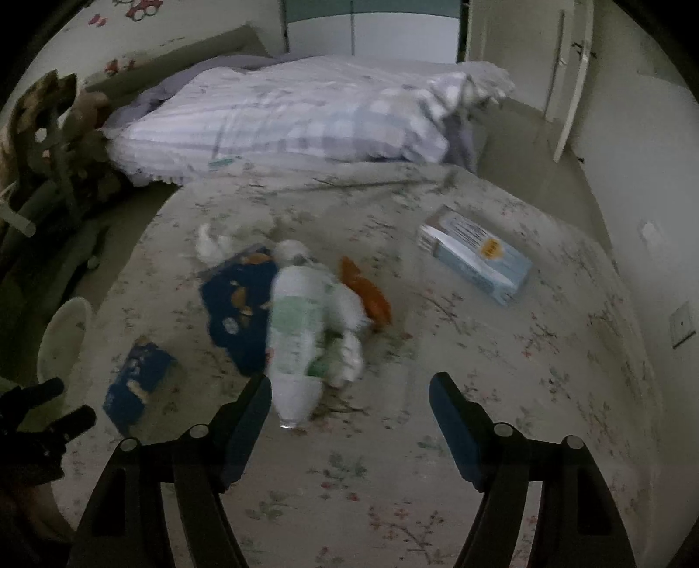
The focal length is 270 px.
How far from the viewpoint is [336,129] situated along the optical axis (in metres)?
0.26

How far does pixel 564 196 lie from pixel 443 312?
4.888 ft

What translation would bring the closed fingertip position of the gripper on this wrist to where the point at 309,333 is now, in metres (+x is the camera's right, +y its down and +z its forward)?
(-0.029, -0.019, 0.050)

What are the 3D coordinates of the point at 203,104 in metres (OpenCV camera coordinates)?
(-0.371, -0.508, 0.454)

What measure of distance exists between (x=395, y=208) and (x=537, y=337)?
8.60 inches

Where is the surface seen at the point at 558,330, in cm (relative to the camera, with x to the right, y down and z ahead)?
(21.8, 2.5, 22.2)

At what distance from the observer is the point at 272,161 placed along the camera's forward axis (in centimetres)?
31.5

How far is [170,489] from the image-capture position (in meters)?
0.15

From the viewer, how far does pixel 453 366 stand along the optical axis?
21.1 centimetres

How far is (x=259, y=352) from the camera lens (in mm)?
201

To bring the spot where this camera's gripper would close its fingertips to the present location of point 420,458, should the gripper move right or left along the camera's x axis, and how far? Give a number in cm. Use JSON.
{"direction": "right", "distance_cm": 4.9}

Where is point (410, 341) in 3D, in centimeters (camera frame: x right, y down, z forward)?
(5.0, 2.9, 22.3)

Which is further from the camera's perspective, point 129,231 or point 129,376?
point 129,231

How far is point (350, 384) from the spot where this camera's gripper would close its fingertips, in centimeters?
7.8

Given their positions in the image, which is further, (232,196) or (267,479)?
(232,196)

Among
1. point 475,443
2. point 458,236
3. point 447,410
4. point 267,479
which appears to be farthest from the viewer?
point 458,236

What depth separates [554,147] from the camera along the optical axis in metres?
1.40

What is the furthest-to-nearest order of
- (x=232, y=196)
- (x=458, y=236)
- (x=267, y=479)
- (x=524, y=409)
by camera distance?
1. (x=232, y=196)
2. (x=458, y=236)
3. (x=524, y=409)
4. (x=267, y=479)

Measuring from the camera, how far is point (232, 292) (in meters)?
0.20

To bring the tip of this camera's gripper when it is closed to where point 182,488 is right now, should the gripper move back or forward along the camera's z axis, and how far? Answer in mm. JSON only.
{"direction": "back", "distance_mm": 82}

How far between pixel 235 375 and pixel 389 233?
0.21 m

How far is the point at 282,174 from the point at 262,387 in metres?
0.29

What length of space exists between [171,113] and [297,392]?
882 millimetres

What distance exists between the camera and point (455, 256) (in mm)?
245

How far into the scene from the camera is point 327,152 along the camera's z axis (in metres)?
0.28

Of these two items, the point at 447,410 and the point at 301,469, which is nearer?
the point at 447,410

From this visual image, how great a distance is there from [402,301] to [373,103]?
0.23m
